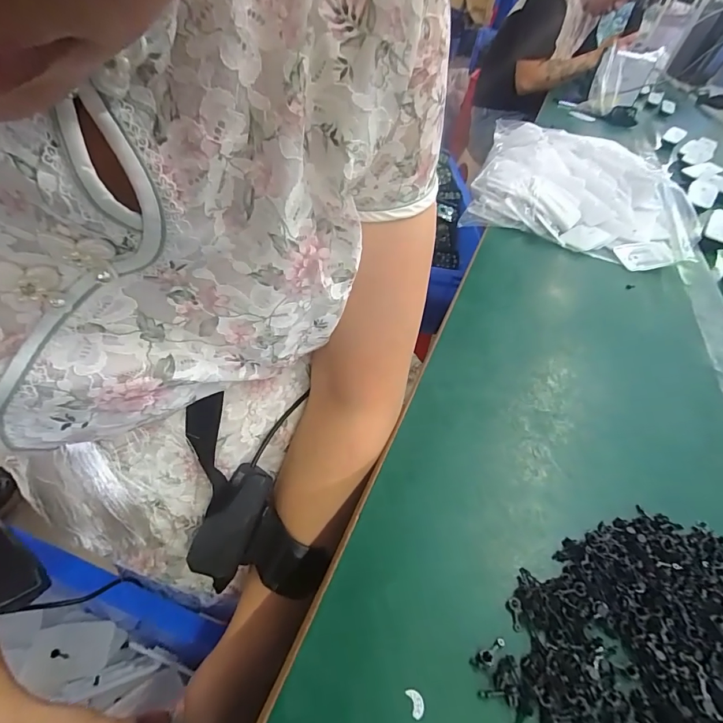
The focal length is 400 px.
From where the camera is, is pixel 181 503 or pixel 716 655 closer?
pixel 716 655

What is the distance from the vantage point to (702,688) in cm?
18.5

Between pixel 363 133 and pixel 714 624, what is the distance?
11.71 inches

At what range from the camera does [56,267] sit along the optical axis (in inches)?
6.65

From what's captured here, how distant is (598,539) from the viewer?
0.783 feet

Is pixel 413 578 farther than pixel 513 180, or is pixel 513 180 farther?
pixel 513 180

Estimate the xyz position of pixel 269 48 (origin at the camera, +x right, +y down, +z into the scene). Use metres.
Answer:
(-0.034, -0.115, 0.148)

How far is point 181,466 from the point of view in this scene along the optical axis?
0.911ft

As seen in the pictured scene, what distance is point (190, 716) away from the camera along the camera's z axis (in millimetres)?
266

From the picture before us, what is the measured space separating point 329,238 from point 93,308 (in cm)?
11.3

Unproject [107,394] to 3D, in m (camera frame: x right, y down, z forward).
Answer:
(-0.116, 0.015, 0.184)

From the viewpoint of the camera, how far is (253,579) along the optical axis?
0.28 metres

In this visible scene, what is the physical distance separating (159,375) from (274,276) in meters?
0.07

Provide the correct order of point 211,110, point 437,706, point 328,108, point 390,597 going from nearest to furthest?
point 211,110, point 328,108, point 437,706, point 390,597

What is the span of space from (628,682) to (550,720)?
0.147 ft

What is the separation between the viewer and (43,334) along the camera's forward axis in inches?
6.55

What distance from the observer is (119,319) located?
191 mm

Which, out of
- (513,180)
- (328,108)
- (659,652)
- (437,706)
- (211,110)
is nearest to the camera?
(211,110)

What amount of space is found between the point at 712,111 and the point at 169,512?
206.4 cm

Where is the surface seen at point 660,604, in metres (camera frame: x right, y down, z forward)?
(0.156, 0.127, 0.210)

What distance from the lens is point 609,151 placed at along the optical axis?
1.965ft

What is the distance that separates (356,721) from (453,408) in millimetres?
358

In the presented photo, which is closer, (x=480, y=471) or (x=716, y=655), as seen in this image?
(x=716, y=655)
